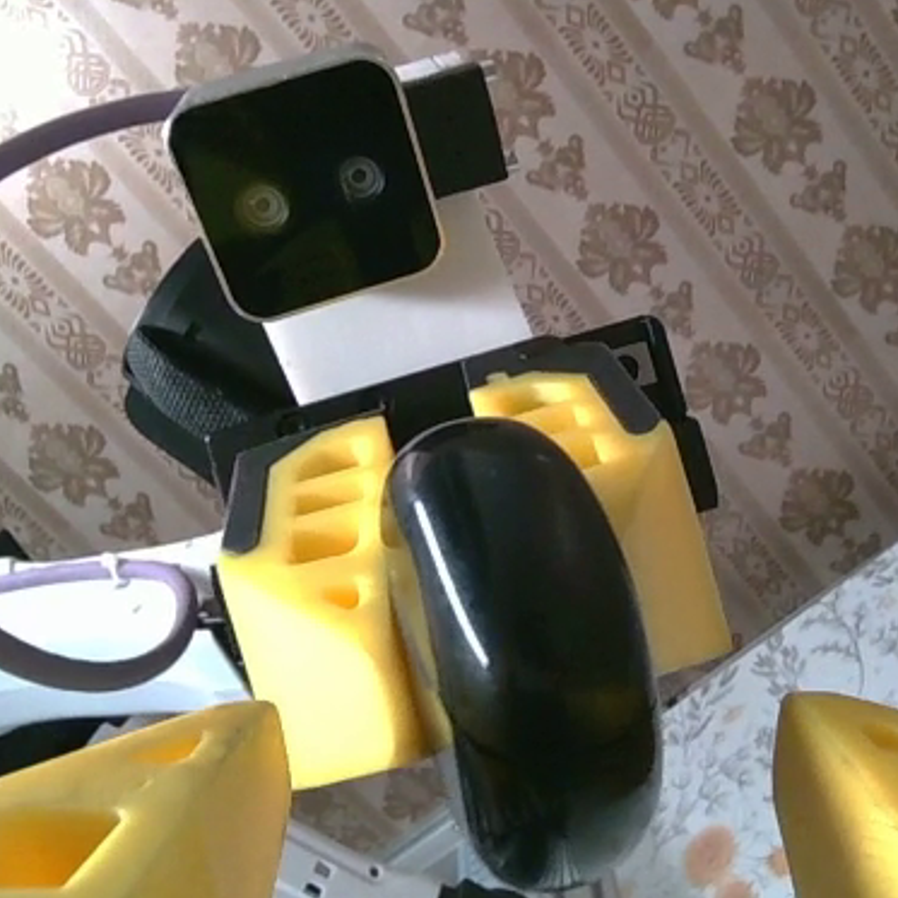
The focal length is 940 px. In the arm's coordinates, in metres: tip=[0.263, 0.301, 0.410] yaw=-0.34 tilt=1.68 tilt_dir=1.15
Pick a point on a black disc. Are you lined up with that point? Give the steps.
Black disc: at (526, 648)
Going straight down, the gripper lands at: (531, 740)
Gap right in the image ≈ 0.008 m
Gap up in the image ≈ -0.004 m
Image right, in the arm's axes = (cos(yaw), sin(yaw)) = (cos(-0.34), sin(-0.34)) = (0.943, -0.333)
Image up, in the arm's axes = (-sin(yaw), cos(yaw)) = (0.333, 0.943)
Move = gap right × image right + gap up × image up = 0.008 × (0.943, -0.333) + (-0.004) × (0.333, 0.943) = (0.006, -0.006) m
Goal = tip + move = (0.263, 0.301) + (0.006, -0.006) = (0.269, 0.295) m
Distance to move = √(0.006² + (-0.006)²) = 0.008 m
Lined up (within 0.02 m)? 0.008 < 0.02, so yes
